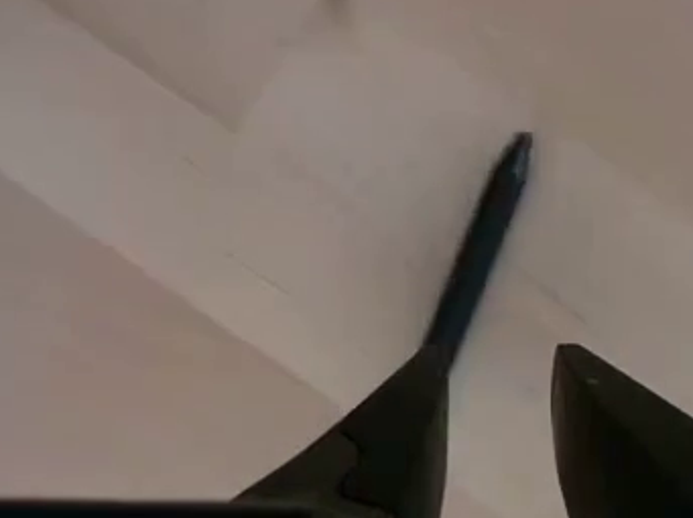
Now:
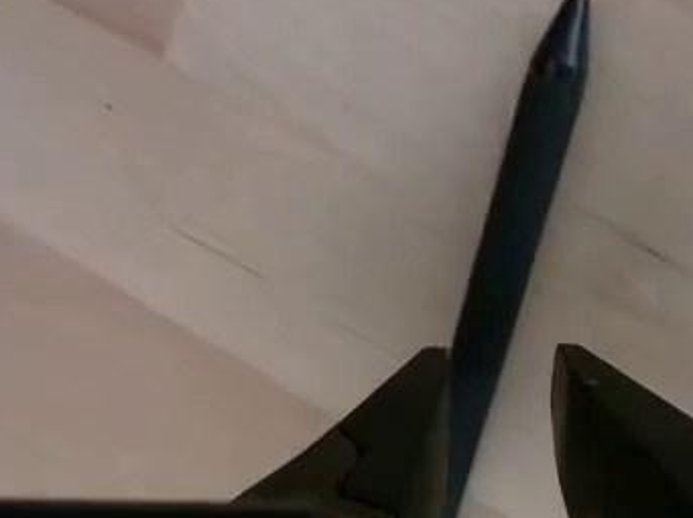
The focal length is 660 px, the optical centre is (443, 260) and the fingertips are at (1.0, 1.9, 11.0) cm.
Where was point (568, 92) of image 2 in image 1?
[512, 191]
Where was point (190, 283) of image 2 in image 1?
[233, 296]
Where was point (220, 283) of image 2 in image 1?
[257, 298]
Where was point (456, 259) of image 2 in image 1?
[425, 292]
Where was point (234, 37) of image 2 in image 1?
[290, 127]
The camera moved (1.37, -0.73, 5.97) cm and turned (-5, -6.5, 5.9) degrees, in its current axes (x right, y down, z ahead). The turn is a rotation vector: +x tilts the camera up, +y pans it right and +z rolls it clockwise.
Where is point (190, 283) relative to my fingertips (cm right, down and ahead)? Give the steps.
Same point in image 1: (233, 296)
Lens distortion: small
Without the rotation = (233, 296) rotated by (5, 6.5, -5.9) degrees = (315, 255)
Parallax in x = 315 - 190 = 125 px
Pixels from centre = 315 - 443 = -128 px
Depth = (focal length × move right - pixels from centre × move ahead) / parallax = (660 × 1.37 - (-128) × 5.97) / 125 = (904.2 - (-764.16)) / 125 = 1668.36 / 125 = 13.3 cm
Right of the camera = (x - centre x) × depth / focal length = (190 - 443) × 13.3 / 660 = -5.1 cm
Down from the camera = (y - centre y) × depth / focal length = (283 - 260) × 13.3 / 660 = 0.5 cm
From the fingertips = (right, down, depth) - fingertips = (-5.1, 0.5, 13.3) - (1.0, 1.9, 11.0) = (-6.1, -1.4, 2.3) cm
Would the fingertips close on that exact spot? no
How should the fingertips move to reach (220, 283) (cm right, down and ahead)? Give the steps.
Same point in image 1: (257, 298)
Lens distortion: small
Without the rotation = (257, 298) rotated by (5, 6.5, -5.9) degrees = (338, 255)
Parallax in x = 338 - 220 = 118 px
Pixels from centre = 338 - 443 = -105 px
Depth = (focal length × move right - pixels from centre × move ahead) / parallax = (660 × 1.37 - (-105) × 5.97) / 118 = (904.2 - (-626.85)) / 118 = 1531.05 / 118 = 13.0 cm
Right of the camera = (x - centre x) × depth / focal length = (220 - 443) × 13.0 / 660 = -4.4 cm
Down from the camera = (y - centre y) × depth / focal length = (283 - 260) × 13.0 / 660 = 0.5 cm
From the fingertips = (right, down, depth) - fingertips = (-4.4, 0.5, 13.0) - (1.0, 1.9, 11.0) = (-5.4, -1.4, 2.0) cm
Would the fingertips close on that exact spot? no
